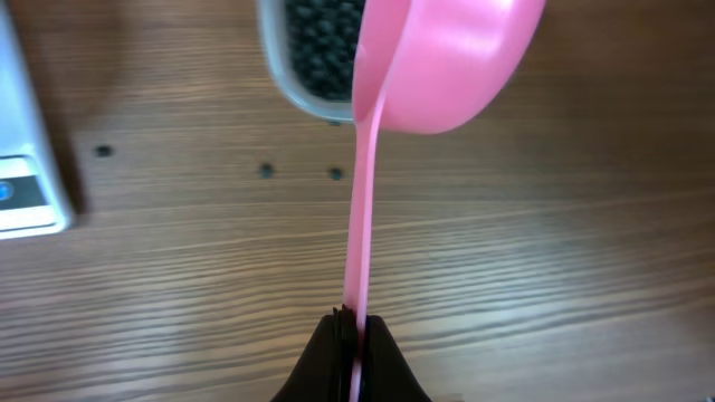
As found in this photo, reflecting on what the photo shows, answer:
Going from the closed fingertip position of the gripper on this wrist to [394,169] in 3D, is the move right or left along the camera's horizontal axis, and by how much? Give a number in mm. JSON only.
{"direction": "right", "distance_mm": 36}

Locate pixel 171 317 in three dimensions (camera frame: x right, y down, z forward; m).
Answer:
(-0.163, 0.105, 0.322)

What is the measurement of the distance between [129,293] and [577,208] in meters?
0.424

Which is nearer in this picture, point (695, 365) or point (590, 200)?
point (590, 200)

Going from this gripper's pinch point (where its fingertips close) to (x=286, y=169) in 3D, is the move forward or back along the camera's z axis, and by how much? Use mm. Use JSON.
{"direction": "forward", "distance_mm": 209}

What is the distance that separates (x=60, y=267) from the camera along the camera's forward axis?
0.297 metres

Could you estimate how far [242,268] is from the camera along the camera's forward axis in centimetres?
32.0

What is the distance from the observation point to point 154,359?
1.084ft

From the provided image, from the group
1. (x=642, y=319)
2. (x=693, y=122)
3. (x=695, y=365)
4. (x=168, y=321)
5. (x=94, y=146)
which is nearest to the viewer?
(x=94, y=146)

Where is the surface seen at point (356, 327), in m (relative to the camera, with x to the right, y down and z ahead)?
(0.001, 0.029, 0.083)

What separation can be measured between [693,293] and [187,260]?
53.8 cm

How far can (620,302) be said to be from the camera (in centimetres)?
39.4

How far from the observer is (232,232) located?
1.020ft

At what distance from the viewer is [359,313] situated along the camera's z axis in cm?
8.6

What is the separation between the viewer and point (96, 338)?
1.042ft

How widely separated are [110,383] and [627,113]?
543 millimetres

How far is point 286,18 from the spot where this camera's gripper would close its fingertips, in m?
0.201

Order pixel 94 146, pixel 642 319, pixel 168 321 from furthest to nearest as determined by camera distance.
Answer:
pixel 642 319, pixel 168 321, pixel 94 146

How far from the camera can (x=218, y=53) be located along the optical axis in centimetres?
27.3

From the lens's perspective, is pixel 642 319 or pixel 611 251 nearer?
pixel 611 251

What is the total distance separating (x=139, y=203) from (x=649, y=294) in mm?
523

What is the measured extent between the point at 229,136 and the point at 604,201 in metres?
0.360

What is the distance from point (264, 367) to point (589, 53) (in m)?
0.417

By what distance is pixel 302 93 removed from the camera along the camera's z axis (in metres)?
0.221

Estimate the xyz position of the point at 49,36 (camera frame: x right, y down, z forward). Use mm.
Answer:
(-216, -117, 255)

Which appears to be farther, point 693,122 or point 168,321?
point 693,122

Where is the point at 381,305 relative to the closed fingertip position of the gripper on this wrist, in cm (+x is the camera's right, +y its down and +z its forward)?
(2.7, 6.7, 25.6)
